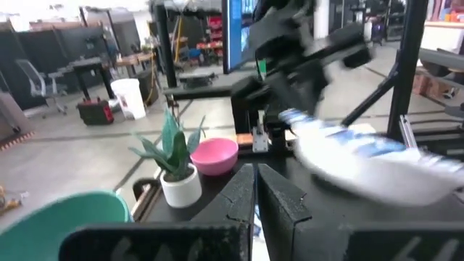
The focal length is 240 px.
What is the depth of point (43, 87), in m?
4.284
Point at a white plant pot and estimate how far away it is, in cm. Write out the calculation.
Location: (183, 191)
Opposite edges: (164, 193), (199, 181)
Size in pixels = sqrt((199 - 164)^2 + (193 - 181)^2) = 37 px
Real size ≈ 9.3 cm
Distance = focal length * real size / size in pixels = 240 * 9.3 / 37 = 60.3 cm
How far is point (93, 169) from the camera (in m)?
2.599
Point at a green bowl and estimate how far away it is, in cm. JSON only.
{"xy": [31, 239], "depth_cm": 24.0}
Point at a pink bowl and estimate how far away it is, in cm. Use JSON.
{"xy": [216, 165], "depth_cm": 65.6}
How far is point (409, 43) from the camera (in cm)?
60.1
